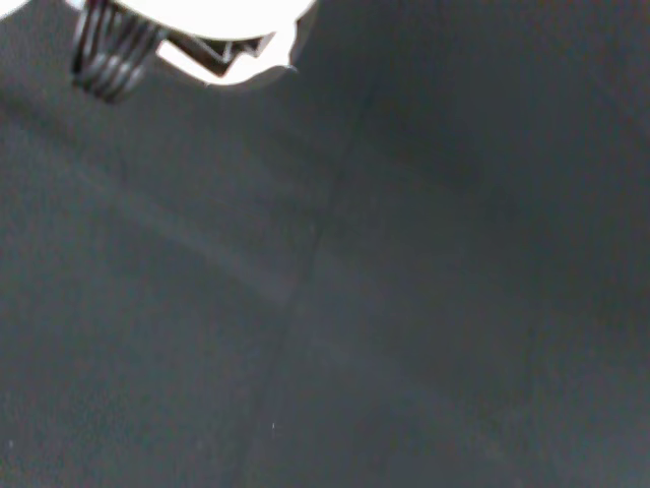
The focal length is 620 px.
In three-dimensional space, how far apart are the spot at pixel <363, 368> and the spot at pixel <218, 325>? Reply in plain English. A straight line from the spot at pixel <363, 368> to the spot at pixel <218, 325> would be 10.5 cm long.
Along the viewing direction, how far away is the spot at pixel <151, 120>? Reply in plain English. The depth at the spot at pixel <151, 120> is 35.1 cm.
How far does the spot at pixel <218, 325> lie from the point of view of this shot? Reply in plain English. The distance between the camera and the spot at pixel <218, 325> comes out to 34.8 cm.
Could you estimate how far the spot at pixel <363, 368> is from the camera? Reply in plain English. Looking through the camera, the spot at pixel <363, 368> is about 40.1 cm away.
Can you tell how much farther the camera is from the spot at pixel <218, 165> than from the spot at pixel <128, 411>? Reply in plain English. Compared with the spot at pixel <128, 411>, the spot at pixel <218, 165> is farther from the lens by 6.1 cm.
